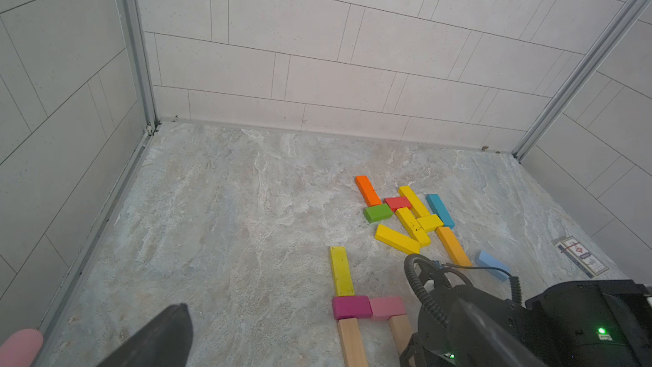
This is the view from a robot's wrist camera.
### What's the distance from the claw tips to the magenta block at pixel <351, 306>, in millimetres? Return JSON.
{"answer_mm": 382}

